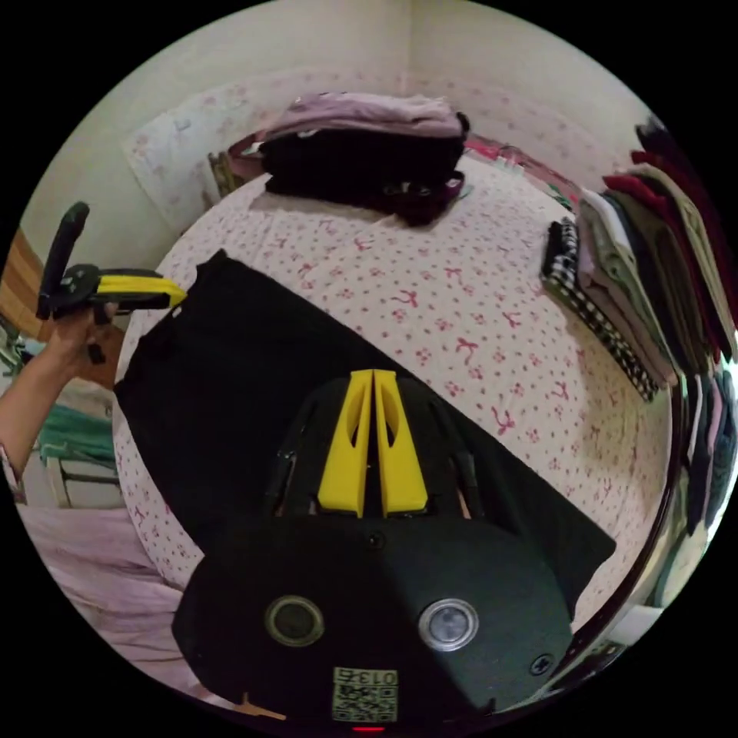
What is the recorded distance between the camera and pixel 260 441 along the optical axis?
223 millimetres

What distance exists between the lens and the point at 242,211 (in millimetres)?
388

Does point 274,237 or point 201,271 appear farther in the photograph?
point 274,237

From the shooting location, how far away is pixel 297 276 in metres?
0.306

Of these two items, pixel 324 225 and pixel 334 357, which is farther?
pixel 324 225

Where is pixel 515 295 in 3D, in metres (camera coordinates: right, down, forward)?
(0.245, -0.133, 0.301)

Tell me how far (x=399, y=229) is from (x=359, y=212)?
0.098 metres

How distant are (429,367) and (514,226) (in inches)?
18.05

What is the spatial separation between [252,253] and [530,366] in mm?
505

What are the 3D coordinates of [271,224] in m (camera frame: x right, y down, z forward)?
(-0.207, -0.311, 0.358)

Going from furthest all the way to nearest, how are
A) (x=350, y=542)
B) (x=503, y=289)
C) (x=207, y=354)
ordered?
(x=503, y=289) → (x=207, y=354) → (x=350, y=542)

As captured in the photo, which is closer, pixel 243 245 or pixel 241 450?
pixel 241 450

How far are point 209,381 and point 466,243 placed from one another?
19.07 inches

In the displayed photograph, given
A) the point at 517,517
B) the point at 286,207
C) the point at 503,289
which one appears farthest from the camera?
the point at 286,207

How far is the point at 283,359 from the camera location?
0.253 metres

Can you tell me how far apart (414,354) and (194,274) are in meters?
0.455

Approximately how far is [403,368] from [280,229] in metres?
0.371

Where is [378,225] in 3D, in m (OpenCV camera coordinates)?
(0.015, -0.279, 0.349)

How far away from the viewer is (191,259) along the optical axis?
0.340 metres

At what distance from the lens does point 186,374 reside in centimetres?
24.6

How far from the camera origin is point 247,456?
0.712 feet

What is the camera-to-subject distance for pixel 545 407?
0.240m

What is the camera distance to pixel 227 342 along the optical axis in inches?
10.25
